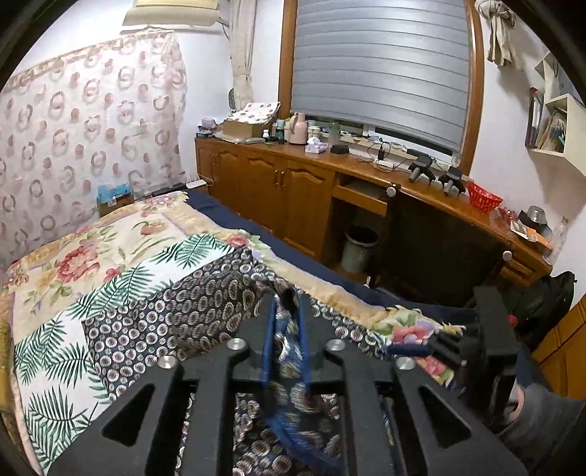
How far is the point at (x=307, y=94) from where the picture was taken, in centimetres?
148.6
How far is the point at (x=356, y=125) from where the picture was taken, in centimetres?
139.4
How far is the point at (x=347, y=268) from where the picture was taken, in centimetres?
161.1
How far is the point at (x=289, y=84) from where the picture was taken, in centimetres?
150.7
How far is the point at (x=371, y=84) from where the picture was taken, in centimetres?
115.6
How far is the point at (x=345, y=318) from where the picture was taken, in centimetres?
31.2
